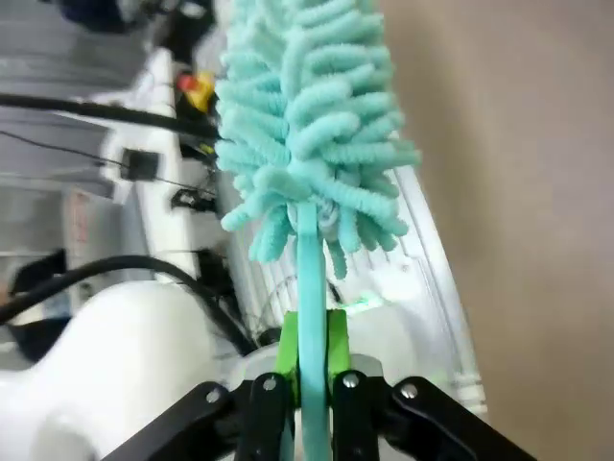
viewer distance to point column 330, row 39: 0.109 meters
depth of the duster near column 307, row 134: 0.108 meters
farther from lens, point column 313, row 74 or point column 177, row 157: point column 177, row 157
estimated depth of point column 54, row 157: 2.714 meters
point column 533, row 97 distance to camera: 0.233 meters
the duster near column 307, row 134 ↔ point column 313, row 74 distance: 0.023 meters
